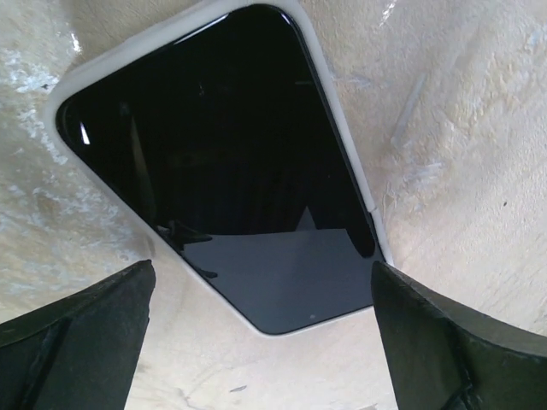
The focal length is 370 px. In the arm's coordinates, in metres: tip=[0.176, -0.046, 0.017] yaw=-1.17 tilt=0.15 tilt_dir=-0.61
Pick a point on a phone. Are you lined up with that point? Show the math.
Phone: pixel (197, 117)
Where the gripper would land: (260, 254)
Offset right in the picture: about -0.017 m
Offset up in the picture: about 0.064 m
Picture right, in the arm's axes = (cos(yaw), sin(yaw)) = (cos(-1.17), sin(-1.17)) = (0.390, -0.921)
Picture up, in the arm's axes = (-sin(yaw), cos(yaw)) = (0.921, 0.390)
Move = offset right * picture right + offset up * picture up = -0.017 * (0.390, -0.921) + 0.064 * (0.921, 0.390) = (0.052, 0.041) m
New position = tip + move = (0.176, -0.046) + (0.052, 0.041) = (0.228, -0.005) m
Length of the move = sqrt(0.052^2 + 0.041^2) = 0.066 m
Lined up (within 0.02 m)? 0.066 >= 0.02, so no
